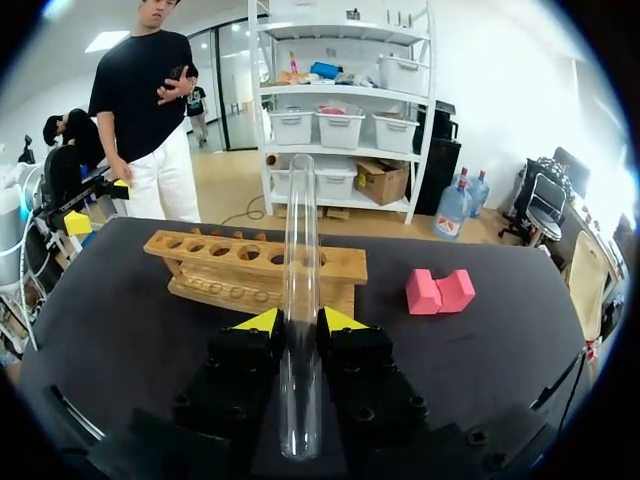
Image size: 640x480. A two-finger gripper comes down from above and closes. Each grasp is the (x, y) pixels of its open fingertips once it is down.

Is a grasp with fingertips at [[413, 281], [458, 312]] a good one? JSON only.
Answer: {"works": false, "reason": "finger_hits_object"}

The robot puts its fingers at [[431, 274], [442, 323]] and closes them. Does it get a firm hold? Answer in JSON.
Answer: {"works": true}

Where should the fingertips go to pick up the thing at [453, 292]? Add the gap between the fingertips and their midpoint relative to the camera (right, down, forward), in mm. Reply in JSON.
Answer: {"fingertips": [[438, 275], [455, 320]], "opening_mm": 73, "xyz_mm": [181, 83, 222]}

